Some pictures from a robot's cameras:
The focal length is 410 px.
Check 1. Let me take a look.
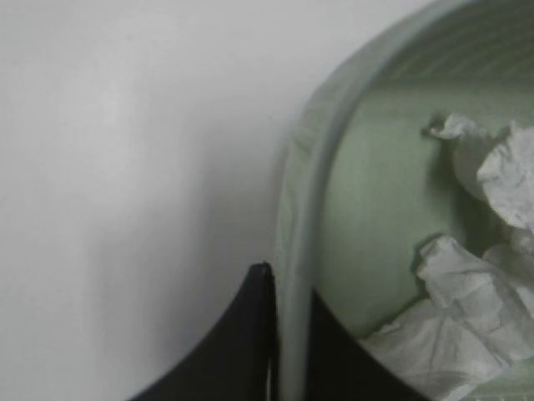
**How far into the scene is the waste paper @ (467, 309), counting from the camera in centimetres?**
18.8

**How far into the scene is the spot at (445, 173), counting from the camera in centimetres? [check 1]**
19.3

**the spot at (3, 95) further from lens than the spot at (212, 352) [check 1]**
yes

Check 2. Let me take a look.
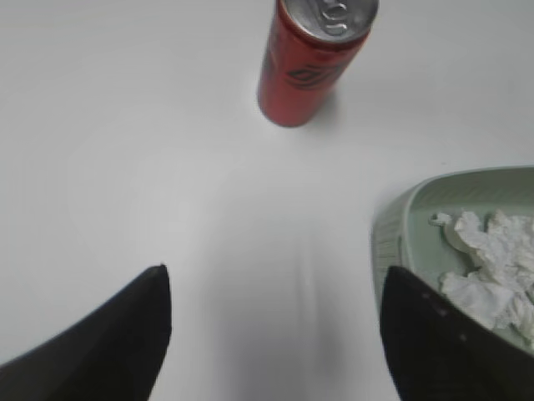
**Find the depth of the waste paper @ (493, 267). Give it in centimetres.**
35.9

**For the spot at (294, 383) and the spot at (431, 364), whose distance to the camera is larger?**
spot at (294, 383)

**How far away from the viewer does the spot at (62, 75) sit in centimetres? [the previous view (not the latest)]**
18.5

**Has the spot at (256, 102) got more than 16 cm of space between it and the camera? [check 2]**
yes

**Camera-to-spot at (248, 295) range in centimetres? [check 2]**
32.4

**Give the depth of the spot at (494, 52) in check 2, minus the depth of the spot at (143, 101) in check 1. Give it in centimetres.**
20.4

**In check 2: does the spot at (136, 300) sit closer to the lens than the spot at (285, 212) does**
yes

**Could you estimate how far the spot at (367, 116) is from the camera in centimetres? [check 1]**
18.6

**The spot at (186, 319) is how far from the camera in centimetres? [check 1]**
20.8

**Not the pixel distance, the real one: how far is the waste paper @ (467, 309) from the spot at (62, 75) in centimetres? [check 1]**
21.1

